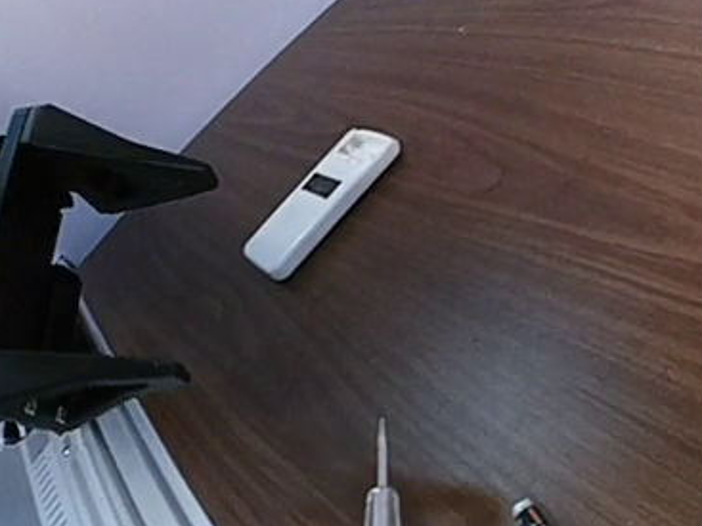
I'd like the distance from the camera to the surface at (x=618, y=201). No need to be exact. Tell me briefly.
Around 33 centimeters.
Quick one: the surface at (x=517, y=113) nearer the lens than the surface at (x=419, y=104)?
yes
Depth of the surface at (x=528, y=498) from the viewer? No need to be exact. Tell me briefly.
Roughly 26 centimeters from the viewpoint.
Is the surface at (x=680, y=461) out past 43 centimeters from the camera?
no
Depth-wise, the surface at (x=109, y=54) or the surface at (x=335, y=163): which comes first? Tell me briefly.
I'd say the surface at (x=335, y=163).
